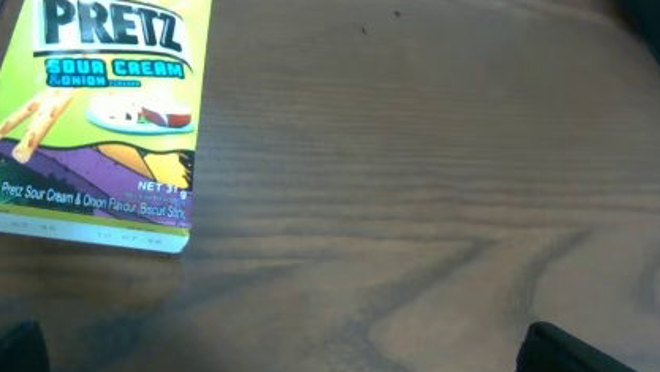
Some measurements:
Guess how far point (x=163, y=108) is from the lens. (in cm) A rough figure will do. 19
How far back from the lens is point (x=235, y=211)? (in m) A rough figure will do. 0.22
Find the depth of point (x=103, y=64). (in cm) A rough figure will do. 19
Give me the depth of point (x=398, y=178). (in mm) 273
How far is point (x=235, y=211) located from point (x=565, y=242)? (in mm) 194
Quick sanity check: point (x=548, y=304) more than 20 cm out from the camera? Yes
